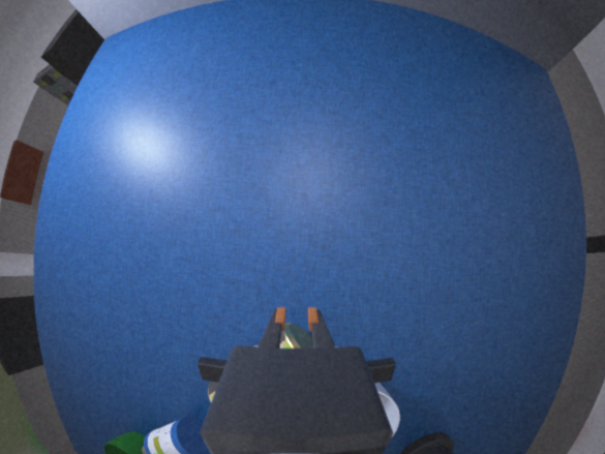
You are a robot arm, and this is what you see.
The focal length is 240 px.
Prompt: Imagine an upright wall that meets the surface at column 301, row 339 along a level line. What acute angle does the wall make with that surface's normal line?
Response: about 89°

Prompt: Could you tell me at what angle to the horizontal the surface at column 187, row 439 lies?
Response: about 90°

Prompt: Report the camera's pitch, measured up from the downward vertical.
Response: about 6°

